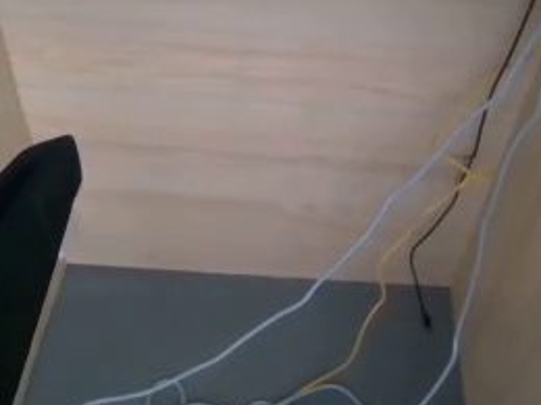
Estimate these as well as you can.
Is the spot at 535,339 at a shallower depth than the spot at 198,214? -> yes
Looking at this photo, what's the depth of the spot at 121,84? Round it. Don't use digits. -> one hundred three centimetres
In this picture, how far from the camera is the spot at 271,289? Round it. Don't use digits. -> one hundred thirty-two centimetres
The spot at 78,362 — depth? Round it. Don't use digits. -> one hundred twenty-three centimetres
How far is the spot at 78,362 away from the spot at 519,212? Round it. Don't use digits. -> seventy-eight centimetres
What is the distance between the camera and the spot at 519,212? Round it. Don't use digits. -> ninety-nine centimetres
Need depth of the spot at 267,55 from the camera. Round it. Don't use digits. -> ninety-seven centimetres
